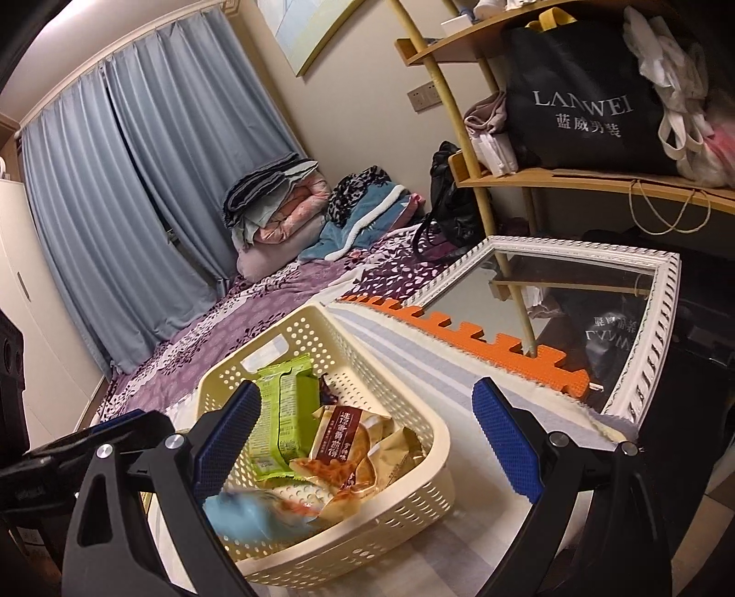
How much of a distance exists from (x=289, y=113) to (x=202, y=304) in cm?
136.9

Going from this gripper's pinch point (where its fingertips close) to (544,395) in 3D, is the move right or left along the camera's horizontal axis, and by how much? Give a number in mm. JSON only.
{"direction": "right", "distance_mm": 154}

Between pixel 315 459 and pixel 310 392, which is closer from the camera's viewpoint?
pixel 315 459

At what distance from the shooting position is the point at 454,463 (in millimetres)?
202

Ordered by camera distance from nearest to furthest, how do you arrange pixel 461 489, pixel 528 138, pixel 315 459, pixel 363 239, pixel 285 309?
pixel 461 489 < pixel 315 459 < pixel 528 138 < pixel 285 309 < pixel 363 239

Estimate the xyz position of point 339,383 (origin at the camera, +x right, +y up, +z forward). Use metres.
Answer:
(-0.036, -0.106, 0.362)

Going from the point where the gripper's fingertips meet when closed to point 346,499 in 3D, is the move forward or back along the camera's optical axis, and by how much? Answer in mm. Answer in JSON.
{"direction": "forward", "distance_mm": 24}

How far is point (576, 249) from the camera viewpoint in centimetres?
36.5

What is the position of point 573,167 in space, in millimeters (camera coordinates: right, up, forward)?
(373, 244, 366)

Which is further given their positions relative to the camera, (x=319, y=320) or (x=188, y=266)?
(x=188, y=266)

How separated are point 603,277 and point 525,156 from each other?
32.2 centimetres

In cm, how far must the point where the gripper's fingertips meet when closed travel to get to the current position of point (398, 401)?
6.4

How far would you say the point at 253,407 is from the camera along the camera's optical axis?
103 millimetres

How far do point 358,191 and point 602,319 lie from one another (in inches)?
45.58

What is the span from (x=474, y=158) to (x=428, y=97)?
46.9 centimetres

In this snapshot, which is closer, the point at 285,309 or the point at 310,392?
the point at 310,392

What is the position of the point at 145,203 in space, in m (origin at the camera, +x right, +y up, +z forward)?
(-1.228, 0.555, 1.144)

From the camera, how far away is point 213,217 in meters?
1.489

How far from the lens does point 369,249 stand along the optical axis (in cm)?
110.4

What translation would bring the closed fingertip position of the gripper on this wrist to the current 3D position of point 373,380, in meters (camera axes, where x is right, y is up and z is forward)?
(0.005, -0.030, 0.108)

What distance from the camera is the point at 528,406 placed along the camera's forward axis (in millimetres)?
203

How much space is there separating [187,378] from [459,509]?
998 millimetres

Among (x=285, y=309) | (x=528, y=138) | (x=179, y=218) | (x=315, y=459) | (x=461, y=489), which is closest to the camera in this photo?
(x=461, y=489)

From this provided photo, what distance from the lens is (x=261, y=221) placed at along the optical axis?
4.190ft

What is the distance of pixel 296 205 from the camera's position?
53.42 inches

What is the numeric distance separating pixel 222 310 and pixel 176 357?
1.202ft

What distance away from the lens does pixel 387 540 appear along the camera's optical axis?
14.2 cm
